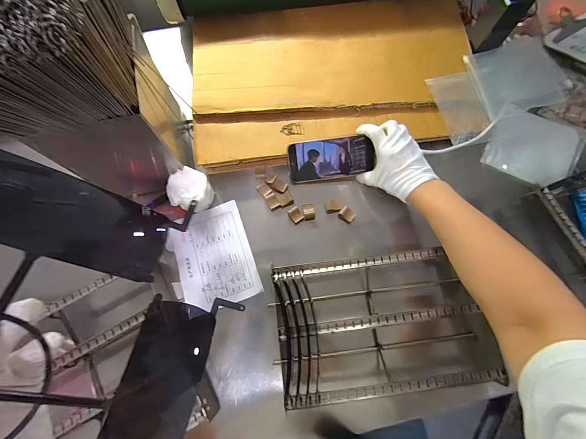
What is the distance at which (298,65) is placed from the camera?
0.573 m

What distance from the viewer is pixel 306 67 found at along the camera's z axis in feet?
1.887

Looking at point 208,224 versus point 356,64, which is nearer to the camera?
point 208,224

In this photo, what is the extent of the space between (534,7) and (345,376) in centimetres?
87.1

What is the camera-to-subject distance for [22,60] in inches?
9.83

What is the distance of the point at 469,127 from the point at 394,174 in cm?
22.1

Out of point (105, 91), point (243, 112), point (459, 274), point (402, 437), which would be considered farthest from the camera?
point (243, 112)

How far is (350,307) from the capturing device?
56.9 cm

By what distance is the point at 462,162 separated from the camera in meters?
0.579

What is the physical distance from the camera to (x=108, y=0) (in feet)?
1.126

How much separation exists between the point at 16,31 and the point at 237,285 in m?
0.386

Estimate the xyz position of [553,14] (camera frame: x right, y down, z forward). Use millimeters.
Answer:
(578, -456, 633)

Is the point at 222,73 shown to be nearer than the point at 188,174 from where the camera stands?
No

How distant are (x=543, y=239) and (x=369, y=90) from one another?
492mm

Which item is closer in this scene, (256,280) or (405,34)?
(256,280)

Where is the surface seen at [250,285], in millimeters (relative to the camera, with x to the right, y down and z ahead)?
(-71, 111, 482)

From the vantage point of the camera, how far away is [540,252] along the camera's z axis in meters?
0.633

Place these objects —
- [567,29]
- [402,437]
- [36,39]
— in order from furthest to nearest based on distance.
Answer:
[567,29] → [402,437] → [36,39]

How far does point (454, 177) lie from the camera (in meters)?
0.594

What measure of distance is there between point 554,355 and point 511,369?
2.68 inches

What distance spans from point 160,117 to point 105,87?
0.746 ft

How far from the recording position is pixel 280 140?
54.1 cm

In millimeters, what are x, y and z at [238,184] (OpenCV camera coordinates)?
(-175, -110, 910)
